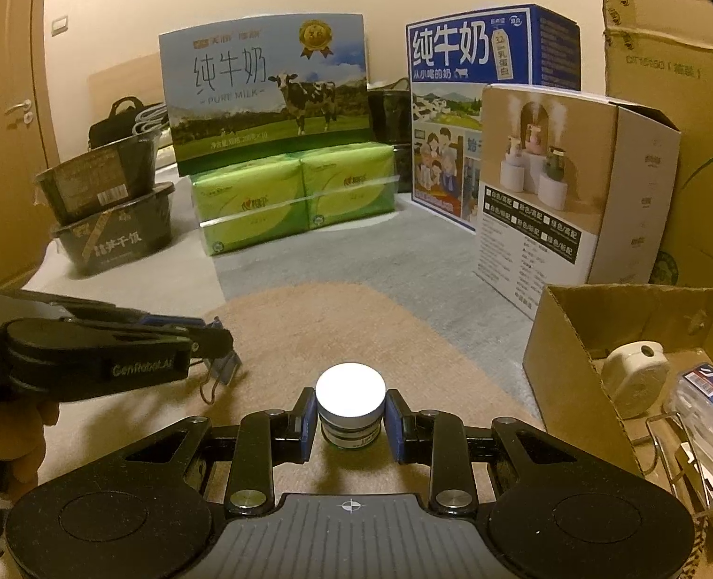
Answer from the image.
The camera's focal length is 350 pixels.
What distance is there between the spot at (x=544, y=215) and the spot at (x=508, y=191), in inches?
Approx. 1.7 inches
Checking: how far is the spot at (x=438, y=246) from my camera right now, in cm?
Approx. 38.4 centimetres
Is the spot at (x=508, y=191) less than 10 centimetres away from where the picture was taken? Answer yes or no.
No
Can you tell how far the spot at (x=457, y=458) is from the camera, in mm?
Approx. 70 millimetres
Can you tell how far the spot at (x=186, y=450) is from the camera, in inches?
Approx. 2.7 inches
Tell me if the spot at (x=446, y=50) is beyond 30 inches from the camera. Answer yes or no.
No
